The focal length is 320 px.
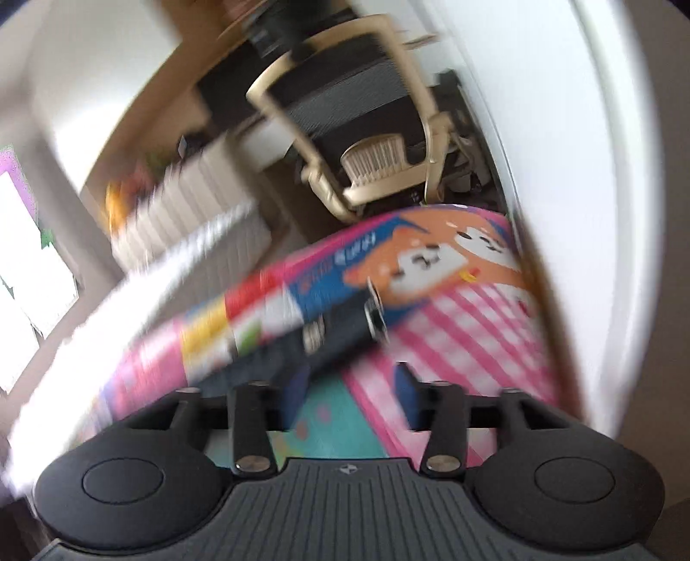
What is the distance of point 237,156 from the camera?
1.214m

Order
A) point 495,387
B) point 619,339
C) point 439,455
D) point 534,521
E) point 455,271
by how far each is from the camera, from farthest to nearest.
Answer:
point 455,271
point 495,387
point 619,339
point 439,455
point 534,521

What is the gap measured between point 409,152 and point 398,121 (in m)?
0.096

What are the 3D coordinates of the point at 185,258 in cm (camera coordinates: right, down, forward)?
(-61.1, -13.6, 109.1)

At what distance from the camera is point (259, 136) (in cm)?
117.6

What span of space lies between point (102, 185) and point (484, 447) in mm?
2583

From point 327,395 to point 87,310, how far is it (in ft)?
9.613

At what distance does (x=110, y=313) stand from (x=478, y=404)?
66.46 inches

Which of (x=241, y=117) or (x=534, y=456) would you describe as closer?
(x=534, y=456)

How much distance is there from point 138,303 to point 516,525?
1.254 meters

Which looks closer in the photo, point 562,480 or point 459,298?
point 562,480

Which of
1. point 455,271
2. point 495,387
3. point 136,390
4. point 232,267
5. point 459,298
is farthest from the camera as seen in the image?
point 232,267

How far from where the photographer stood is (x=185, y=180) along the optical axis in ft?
4.301

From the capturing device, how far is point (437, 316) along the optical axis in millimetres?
267

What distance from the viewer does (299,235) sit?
148.5 centimetres

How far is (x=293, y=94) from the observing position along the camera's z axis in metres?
0.760

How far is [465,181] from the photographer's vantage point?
0.890m

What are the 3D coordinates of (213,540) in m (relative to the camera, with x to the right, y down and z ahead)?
(-0.021, 0.038, 0.035)

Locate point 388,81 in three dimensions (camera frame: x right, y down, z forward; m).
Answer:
(0.105, -0.550, 0.694)

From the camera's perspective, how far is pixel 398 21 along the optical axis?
2.744 ft

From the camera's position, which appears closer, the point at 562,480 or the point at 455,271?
the point at 562,480

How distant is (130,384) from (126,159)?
228.4 cm

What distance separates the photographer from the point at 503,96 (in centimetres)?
19.6
